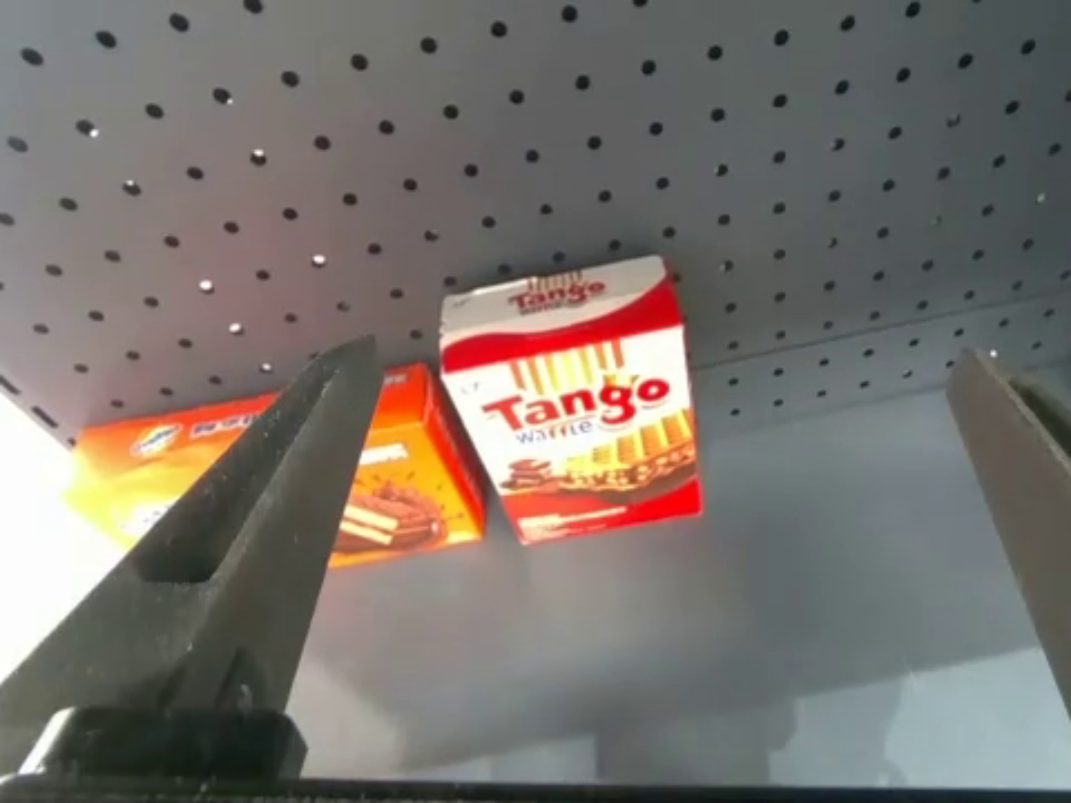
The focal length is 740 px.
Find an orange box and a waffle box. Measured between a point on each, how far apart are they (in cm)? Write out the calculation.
Orange box: pixel (143, 456), depth ≈ 33.4 cm
Waffle box: pixel (565, 344), depth ≈ 29.3 cm
Offset in the image plane ≈ 20.0 cm
Depth offset = 33.4 - 29.3 = 4.1 cm
Total distance = √(offset in the image plane² + depth offset²) = √(20.0² + 4.1²) = 20.4 cm
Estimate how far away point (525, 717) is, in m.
0.330
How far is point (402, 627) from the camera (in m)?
0.369
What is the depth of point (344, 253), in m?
0.310
